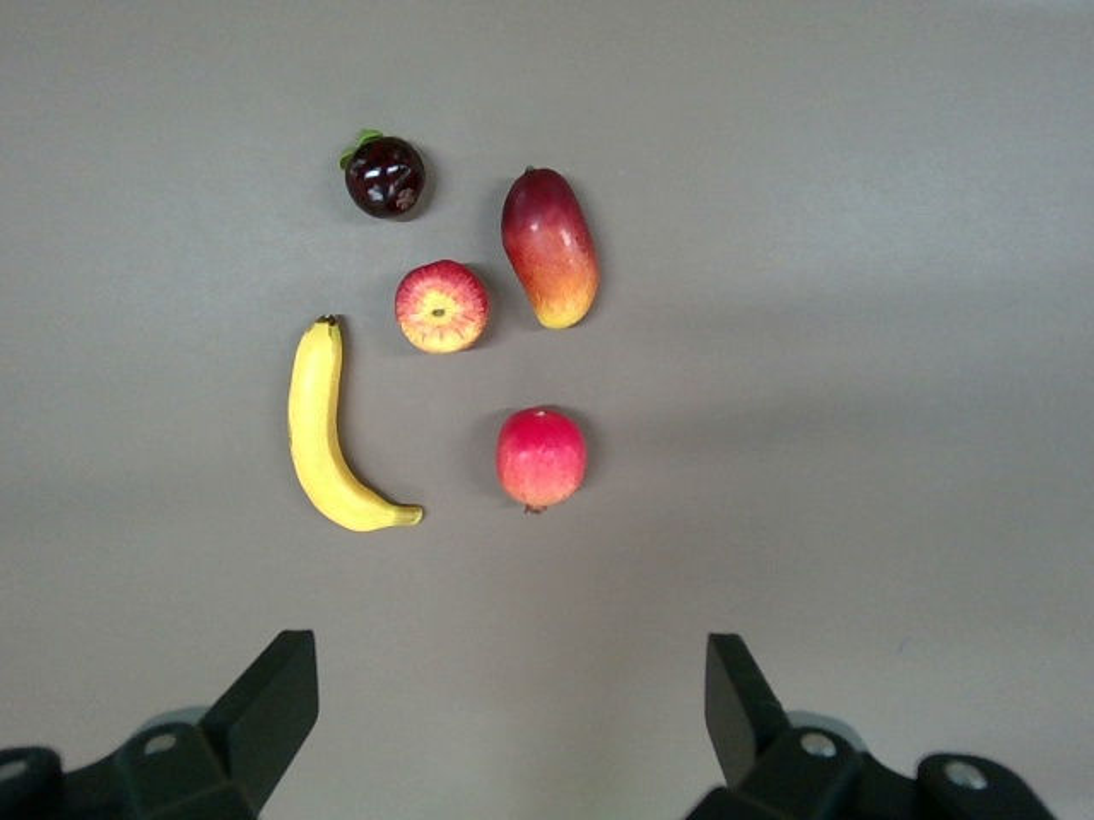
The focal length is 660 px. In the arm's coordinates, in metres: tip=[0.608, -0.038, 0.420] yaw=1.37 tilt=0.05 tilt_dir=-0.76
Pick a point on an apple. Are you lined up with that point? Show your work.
Apple: at (441, 298)
Going straight down, the gripper lands at: (551, 435)
Offset right in the image ≈ -0.080 m
Offset up in the image ≈ 0.108 m
Image right, in the arm's axes = (cos(yaw), sin(yaw)) = (cos(1.37), sin(1.37)) = (0.199, 0.980)
Image up, in the arm's axes = (-sin(yaw), cos(yaw)) = (-0.980, 0.199)
Move = offset right × image right + offset up × image up = -0.080 × (0.199, 0.980) + 0.108 × (-0.980, 0.199) = (-0.122, -0.057) m
Target = tip + move = (0.608, -0.038) + (-0.122, -0.057) = (0.486, -0.095) m
Length of the move = √((-0.122)² + (-0.057)²) = 0.135 m
Lined up (within 0.02 m)? 0.135 ≥ 0.02, so no
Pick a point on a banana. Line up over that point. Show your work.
Banana: at (335, 491)
Going straight down, the gripper lands at: (551, 435)
Offset right in the image ≈ -0.180 m
Offset up in the image ≈ -0.045 m
Image right, in the arm's axes = (cos(yaw), sin(yaw)) = (cos(1.37), sin(1.37)) = (0.199, 0.980)
Image up, in the arm's axes = (-sin(yaw), cos(yaw)) = (-0.980, 0.199)
Move = offset right × image right + offset up × image up = -0.180 × (0.199, 0.980) + (-0.045) × (-0.980, 0.199) = (0.008, -0.185) m
Target = tip + move = (0.608, -0.038) + (0.008, -0.185) = (0.616, -0.223) m
Length of the move = √(0.008² + (-0.185)²) = 0.185 m
Already lined up (within 0.02 m)? 0.185 ≥ 0.02, so no
